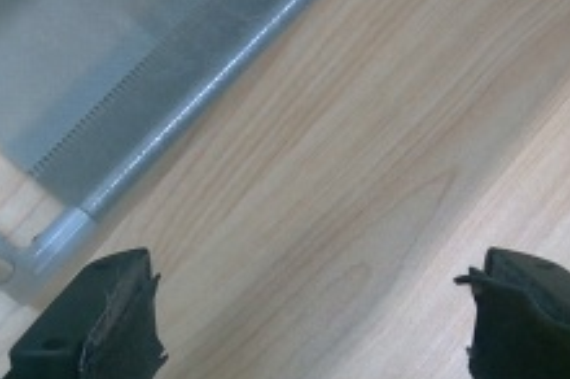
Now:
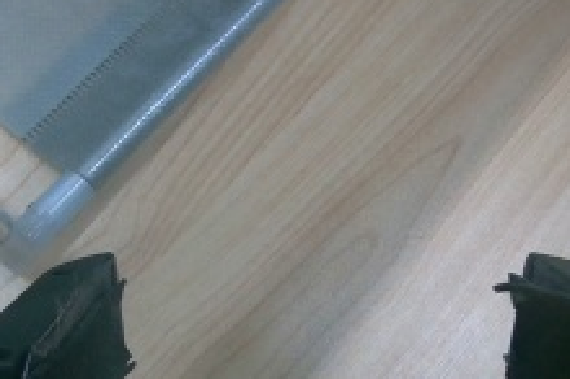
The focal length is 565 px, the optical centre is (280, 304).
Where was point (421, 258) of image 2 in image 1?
[414, 288]
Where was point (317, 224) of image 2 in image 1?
[312, 254]
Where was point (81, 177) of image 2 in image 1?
[83, 212]
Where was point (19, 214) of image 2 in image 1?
[25, 245]
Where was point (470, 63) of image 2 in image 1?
[469, 92]
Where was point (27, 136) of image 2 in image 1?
[33, 169]
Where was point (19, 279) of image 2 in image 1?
[25, 308]
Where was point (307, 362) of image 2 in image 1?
out of view
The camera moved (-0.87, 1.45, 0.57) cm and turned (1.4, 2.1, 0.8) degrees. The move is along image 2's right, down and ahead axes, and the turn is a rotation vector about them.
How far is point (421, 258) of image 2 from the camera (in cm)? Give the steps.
Match in image 1: (414, 288)
Lens distortion: small
With the camera's turn undone = (414, 288) rotated by (-1.4, -2.1, -0.8) degrees = (392, 300)
Disparity in y = 300 − 258 = 42 px
Pixels from centre = 300 − 304 = -4 px
Depth = (focal length × move down − pixels from centre × move ahead) / disparity = (565 × 1.45 − (-4) × 0.57) / 42 = (819.25 − (-2.28)) / 42 = 821.53 / 42 = 19.6 cm
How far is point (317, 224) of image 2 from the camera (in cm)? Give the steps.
Match in image 1: (312, 254)
Lens distortion: small
With the camera's turn undone = (312, 254) rotated by (-1.4, -2.1, -0.8) degrees = (291, 268)
Disparity in y = 268 − 224 = 44 px
Pixels from centre = 268 − 304 = -36 px
Depth = (focal length × move down − pixels from centre × move ahead) / disparity = (565 × 1.45 − (-36) × 0.57) / 44 = (819.25 − (-20.52)) / 44 = 839.77 / 44 = 19.1 cm
